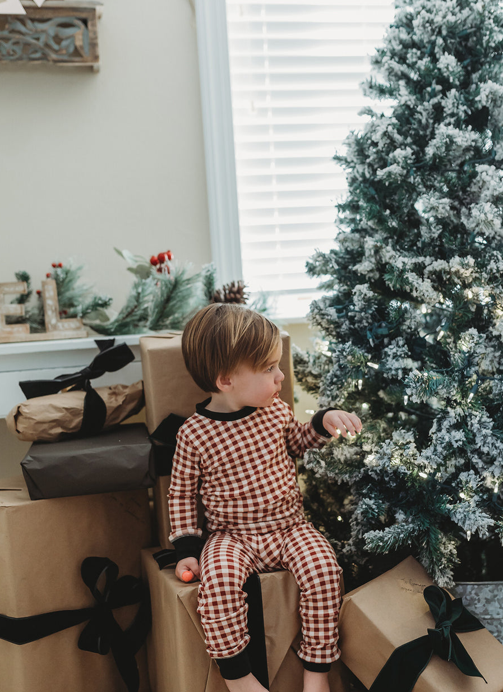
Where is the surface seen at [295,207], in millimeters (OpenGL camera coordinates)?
(127, 396, -1879)

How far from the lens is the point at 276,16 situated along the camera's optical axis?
182 cm

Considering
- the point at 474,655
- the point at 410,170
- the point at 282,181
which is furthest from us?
the point at 282,181

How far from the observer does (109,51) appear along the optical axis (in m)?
1.73

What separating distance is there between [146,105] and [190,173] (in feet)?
0.68

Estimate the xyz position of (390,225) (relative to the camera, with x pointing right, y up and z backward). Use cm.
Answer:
(27, 23, -126)

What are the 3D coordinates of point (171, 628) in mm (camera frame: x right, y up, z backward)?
(-141, -502, -1148)

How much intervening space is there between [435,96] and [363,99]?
2.26 feet

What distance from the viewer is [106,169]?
1748mm

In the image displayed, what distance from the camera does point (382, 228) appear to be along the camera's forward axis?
4.16ft

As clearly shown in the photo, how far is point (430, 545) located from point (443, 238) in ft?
1.86

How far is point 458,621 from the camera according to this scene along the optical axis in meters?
1.08

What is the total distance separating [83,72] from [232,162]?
442 mm

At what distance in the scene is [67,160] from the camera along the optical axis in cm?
173

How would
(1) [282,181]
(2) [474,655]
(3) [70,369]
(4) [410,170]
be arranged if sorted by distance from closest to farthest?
(2) [474,655] < (4) [410,170] < (3) [70,369] < (1) [282,181]

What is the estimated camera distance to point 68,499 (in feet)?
4.06

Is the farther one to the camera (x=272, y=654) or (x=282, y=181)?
(x=282, y=181)

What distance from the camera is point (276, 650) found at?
112 centimetres

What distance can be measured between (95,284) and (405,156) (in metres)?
0.89

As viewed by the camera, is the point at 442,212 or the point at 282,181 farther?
the point at 282,181

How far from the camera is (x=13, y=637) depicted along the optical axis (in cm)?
118

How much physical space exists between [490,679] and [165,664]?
586 mm

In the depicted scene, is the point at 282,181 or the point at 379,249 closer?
the point at 379,249
